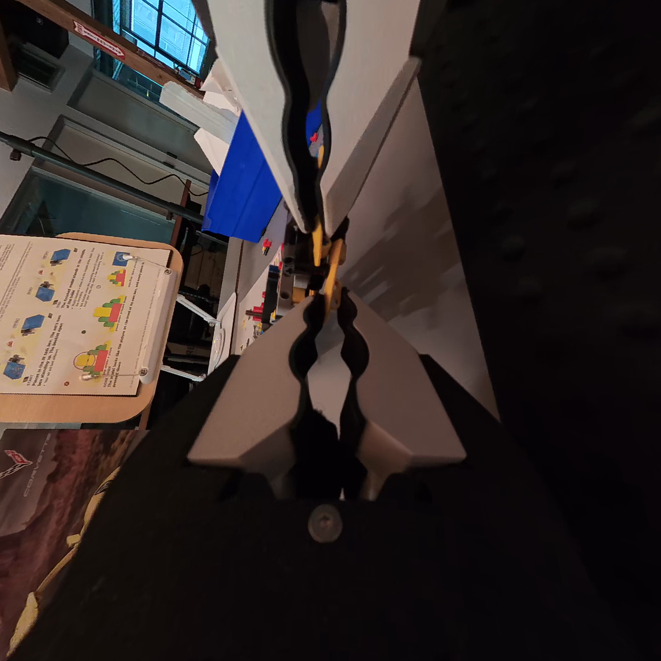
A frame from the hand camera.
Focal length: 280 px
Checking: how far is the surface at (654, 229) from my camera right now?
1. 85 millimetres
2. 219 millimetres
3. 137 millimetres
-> 1.
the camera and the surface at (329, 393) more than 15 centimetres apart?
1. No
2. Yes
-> 2.
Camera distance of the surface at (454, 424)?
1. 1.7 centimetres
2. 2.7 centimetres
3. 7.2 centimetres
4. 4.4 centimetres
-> 3.
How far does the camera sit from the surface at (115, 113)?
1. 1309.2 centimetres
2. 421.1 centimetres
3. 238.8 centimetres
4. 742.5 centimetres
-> 2.
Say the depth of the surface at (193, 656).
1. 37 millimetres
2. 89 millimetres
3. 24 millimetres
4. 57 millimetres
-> 1.
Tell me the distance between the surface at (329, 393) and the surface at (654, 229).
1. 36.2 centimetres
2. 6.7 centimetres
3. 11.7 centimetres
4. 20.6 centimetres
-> 4.
